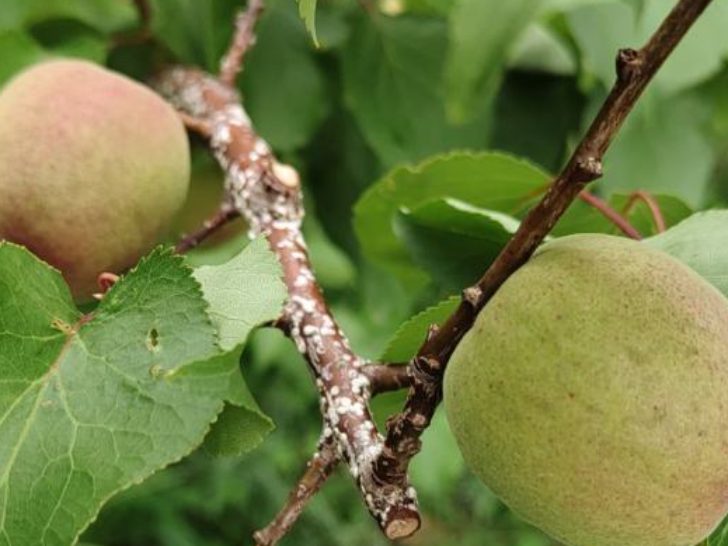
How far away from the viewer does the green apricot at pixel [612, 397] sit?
23.7 centimetres.
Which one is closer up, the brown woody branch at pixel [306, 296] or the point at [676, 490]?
The point at [676, 490].
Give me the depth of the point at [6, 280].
24.2 centimetres.
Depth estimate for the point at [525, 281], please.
24.3 centimetres.
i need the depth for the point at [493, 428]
24.4 centimetres.
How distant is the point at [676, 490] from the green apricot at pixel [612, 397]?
1.4 centimetres.
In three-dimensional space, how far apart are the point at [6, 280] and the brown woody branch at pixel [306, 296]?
5.1 centimetres.
